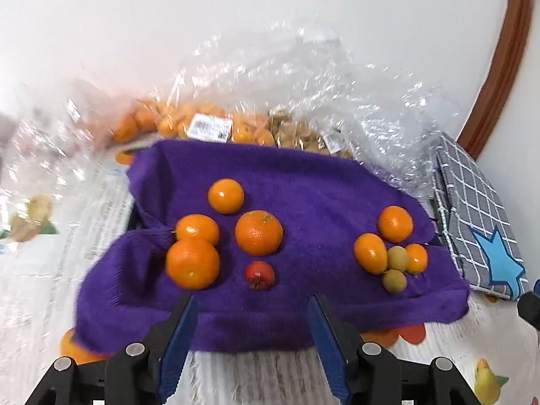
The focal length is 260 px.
**Let's figure out how wide the red fruit at pixel (260,276) is. Answer in millimeters.**
24 millimetres

**Is it the purple towel at pixel (325,200) or the red fruit at pixel (260,276) that's closer to the camera?**
The red fruit

